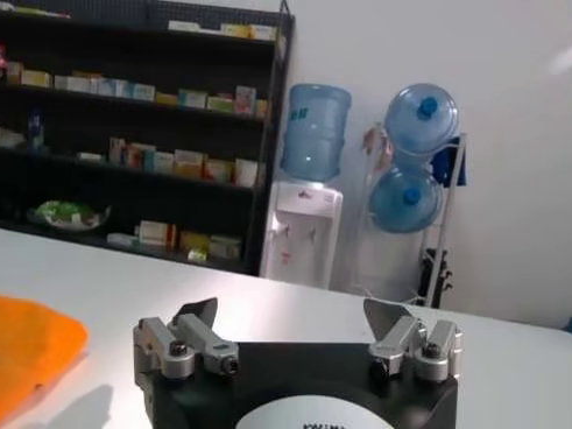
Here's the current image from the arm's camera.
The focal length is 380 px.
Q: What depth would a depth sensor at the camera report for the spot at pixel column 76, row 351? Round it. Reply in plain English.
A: In this image, the depth of the spot at pixel column 76, row 351 is roughly 0.4 meters.
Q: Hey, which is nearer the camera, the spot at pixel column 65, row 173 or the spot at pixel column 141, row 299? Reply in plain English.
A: Weighing the spot at pixel column 65, row 173 against the spot at pixel column 141, row 299 for camera distance, the nearer is the spot at pixel column 141, row 299.
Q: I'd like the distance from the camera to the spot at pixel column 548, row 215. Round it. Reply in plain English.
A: From the viewpoint of this photo, the spot at pixel column 548, row 215 is 1.9 meters away.
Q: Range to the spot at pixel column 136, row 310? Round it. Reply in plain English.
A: In this image, the depth of the spot at pixel column 136, row 310 is roughly 0.5 meters.
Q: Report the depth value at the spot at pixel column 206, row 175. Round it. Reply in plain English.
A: The spot at pixel column 206, row 175 sits 1.9 meters from the camera.
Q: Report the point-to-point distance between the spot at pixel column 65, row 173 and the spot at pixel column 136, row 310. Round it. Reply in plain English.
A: The spot at pixel column 65, row 173 and the spot at pixel column 136, row 310 sit about 1.9 meters from each other.
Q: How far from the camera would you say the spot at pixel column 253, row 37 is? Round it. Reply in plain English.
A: In this image, the depth of the spot at pixel column 253, row 37 is roughly 1.6 meters.
